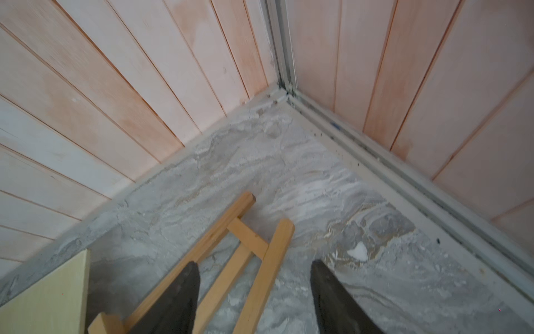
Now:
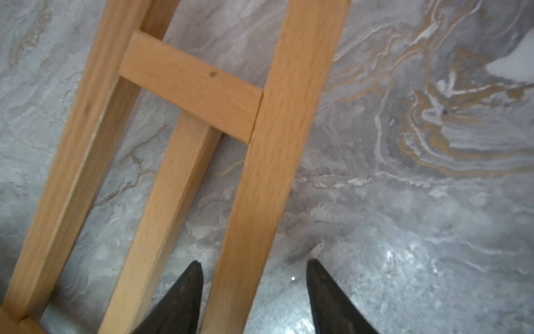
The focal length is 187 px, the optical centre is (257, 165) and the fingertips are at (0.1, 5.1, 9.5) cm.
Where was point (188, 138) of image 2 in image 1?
[241, 253]
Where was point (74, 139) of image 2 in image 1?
[201, 245]
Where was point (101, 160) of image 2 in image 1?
[206, 255]
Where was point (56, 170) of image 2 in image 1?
[188, 256]
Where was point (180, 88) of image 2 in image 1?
[244, 237]
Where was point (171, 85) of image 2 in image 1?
[242, 235]
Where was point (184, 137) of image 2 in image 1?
[240, 253]
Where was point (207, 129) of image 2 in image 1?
[249, 252]
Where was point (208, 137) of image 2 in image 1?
[248, 255]
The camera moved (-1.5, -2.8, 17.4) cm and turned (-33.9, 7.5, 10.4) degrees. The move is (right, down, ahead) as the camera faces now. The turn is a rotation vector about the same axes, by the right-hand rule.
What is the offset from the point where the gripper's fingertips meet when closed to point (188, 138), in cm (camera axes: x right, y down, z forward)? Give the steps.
Match in image 1: (241, 253)
Lens distortion: small
Without the rotation = (241, 253) rotated by (33.9, -7.5, -10.4) degrees = (223, 141)
Parallax in x = 223 - 188 = 35 px
Pixels from centre = 223 - 257 = -34 px
Depth = (focal length · move right - pixels from centre · move ahead) / parallax = (187 · (-1.5) - (-34) · 17.4) / 35 = (-280.5 - (-591.6)) / 35 = 311.1 / 35 = 8.9 cm
Right of the camera = (x - centre x) · depth / focal length = (188 - 257) · 8.9 / 187 = -3.3 cm
Down from the camera = (y - centre y) · depth / focal length = (138 - 165) · 8.9 / 187 = -1.3 cm
Offset = (right, down, depth) - fingertips = (-3.3, -1.3, 8.9) - (0.1, 5.1, 9.5) = (-3.4, -6.4, -0.6) cm
Would closing now pinch that exact spot? no
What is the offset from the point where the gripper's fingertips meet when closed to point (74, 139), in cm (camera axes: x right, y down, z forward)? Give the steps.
Match in image 1: (201, 245)
Lens distortion: small
Without the rotation = (201, 245) rotated by (33.9, -7.5, -10.4) degrees = (183, 142)
Parallax in x = 183 - 74 = 109 px
Pixels from centre = 183 - 257 = -74 px
Depth = (focal length · move right - pixels from centre · move ahead) / parallax = (187 · (-1.5) - (-74) · 17.4) / 109 = (-280.5 - (-1287.6)) / 109 = 1007.1 / 109 = 9.2 cm
Right of the camera = (x - centre x) · depth / focal length = (74 - 257) · 9.2 / 187 = -9.0 cm
Down from the camera = (y - centre y) · depth / focal length = (139 - 165) · 9.2 / 187 = -1.3 cm
Offset = (right, down, depth) - fingertips = (-9.0, -1.3, 9.2) - (0.1, 5.1, 9.5) = (-9.1, -6.4, -0.3) cm
Would closing now pinch that exact spot? no
